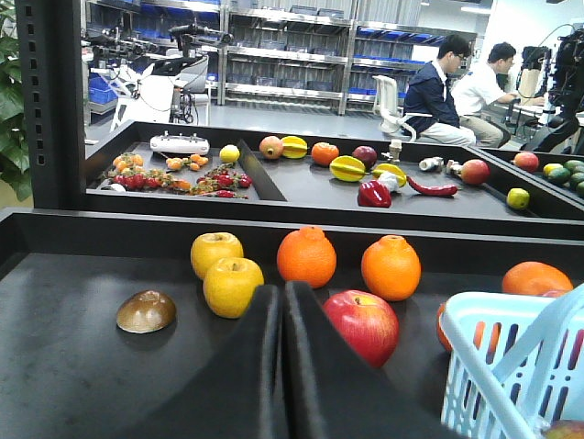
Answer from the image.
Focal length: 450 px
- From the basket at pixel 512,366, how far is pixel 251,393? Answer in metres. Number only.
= 0.308
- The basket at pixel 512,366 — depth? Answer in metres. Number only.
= 0.324
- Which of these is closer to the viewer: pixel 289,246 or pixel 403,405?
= pixel 403,405
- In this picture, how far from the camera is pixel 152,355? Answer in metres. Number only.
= 0.535
